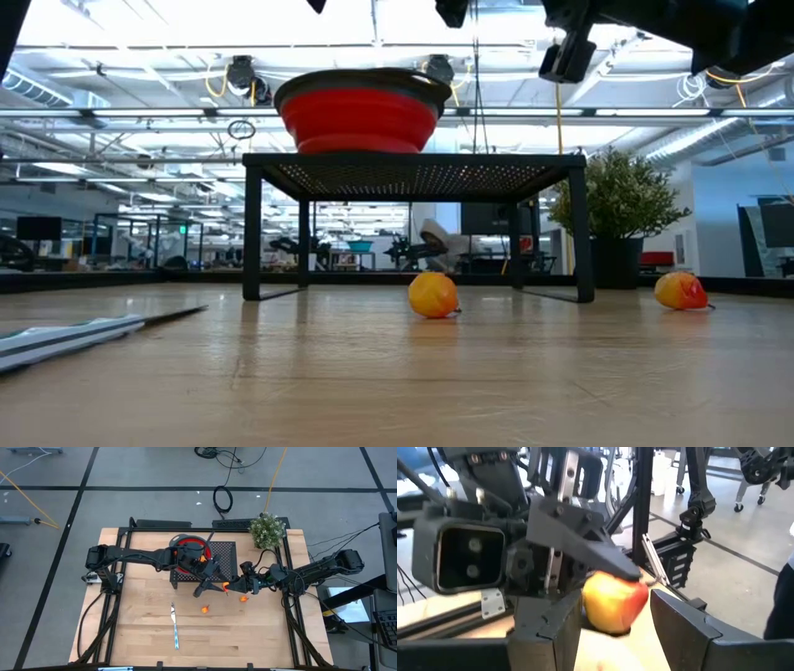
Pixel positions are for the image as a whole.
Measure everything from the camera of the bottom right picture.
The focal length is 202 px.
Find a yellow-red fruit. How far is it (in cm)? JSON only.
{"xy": [613, 604], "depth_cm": 8.9}
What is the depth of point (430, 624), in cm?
44.6
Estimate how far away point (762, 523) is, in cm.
252.1
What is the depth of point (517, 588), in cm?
15.2
